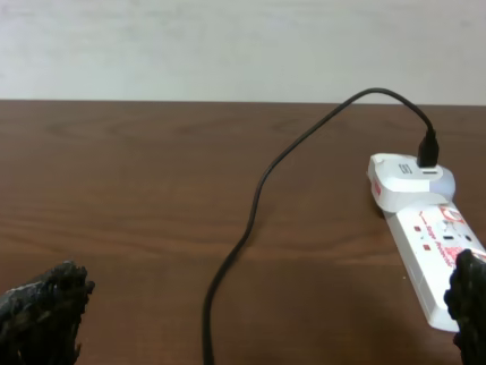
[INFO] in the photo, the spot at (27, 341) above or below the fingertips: Below
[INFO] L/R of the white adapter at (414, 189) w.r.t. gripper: Right
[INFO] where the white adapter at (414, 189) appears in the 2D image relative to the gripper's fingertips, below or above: Above
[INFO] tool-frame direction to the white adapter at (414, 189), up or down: Down
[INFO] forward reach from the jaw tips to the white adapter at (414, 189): 8.0 inches
